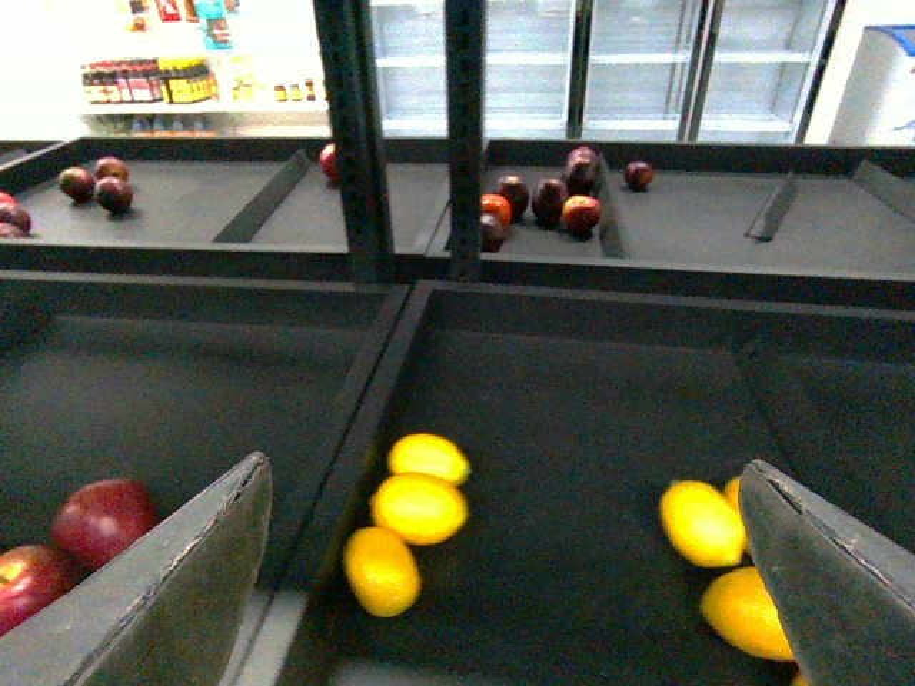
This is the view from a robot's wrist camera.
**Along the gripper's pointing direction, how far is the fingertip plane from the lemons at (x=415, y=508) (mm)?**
304 mm

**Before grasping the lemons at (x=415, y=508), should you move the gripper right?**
Nope

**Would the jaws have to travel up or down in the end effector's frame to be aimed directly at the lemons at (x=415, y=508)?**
Down

